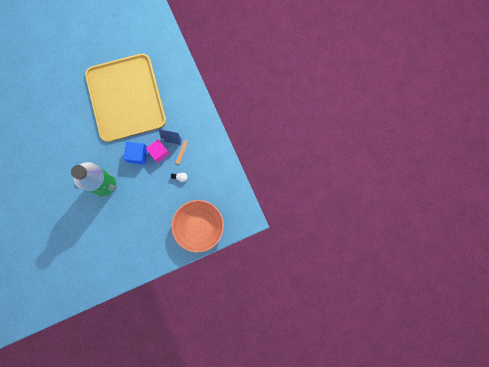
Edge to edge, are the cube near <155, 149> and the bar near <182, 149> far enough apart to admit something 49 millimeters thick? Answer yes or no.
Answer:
No
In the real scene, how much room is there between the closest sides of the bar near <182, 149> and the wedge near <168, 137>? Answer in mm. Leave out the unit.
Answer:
6
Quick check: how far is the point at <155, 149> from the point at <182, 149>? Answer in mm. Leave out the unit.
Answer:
70
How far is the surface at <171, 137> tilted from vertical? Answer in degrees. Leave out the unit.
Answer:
12
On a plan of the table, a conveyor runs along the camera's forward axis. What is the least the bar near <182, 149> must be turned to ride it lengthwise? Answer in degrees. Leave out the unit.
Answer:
19
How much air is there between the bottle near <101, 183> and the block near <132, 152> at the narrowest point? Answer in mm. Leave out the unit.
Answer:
47
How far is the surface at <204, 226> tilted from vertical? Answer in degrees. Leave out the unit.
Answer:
90
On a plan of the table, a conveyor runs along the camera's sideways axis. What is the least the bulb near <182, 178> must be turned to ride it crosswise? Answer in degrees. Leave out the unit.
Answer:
84
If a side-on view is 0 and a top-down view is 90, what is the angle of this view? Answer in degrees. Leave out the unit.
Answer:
82
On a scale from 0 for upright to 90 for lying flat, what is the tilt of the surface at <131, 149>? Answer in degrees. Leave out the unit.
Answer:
90
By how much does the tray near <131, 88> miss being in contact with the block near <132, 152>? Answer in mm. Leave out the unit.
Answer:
23
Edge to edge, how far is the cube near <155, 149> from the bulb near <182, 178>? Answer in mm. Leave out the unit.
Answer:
45
